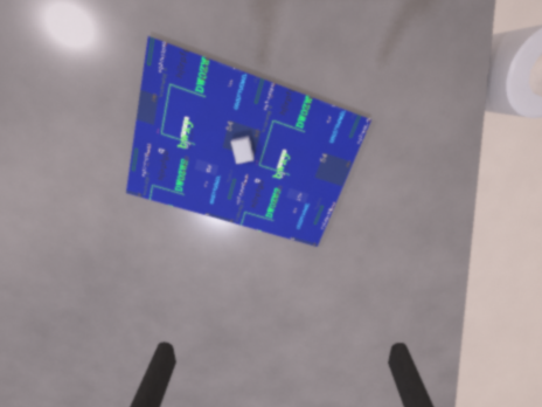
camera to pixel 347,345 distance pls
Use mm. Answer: 493
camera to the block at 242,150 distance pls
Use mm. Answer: 362
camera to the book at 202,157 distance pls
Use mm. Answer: 382
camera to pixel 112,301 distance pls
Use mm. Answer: 452
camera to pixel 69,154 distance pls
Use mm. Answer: 387
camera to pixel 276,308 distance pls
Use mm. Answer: 465
